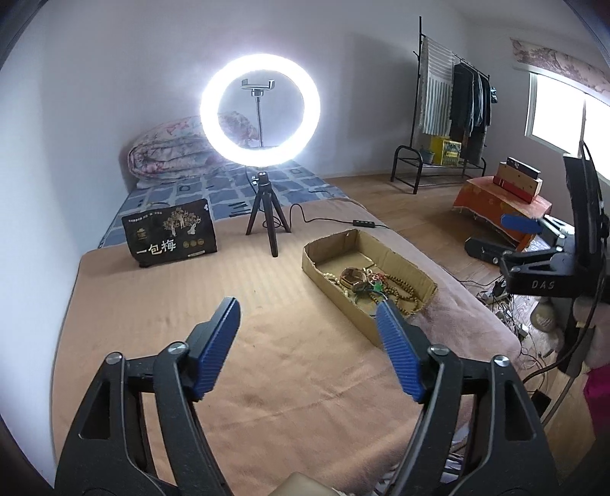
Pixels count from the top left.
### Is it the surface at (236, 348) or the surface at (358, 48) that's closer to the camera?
the surface at (236, 348)

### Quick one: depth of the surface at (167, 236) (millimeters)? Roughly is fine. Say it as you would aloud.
five hundred eleven millimetres

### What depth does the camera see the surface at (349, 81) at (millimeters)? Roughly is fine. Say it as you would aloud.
one thousand six hundred fifty-five millimetres

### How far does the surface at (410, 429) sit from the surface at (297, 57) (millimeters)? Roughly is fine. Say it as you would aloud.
two thousand forty-three millimetres

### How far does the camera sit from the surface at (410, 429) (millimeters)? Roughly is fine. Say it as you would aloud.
two hundred thirty-seven millimetres

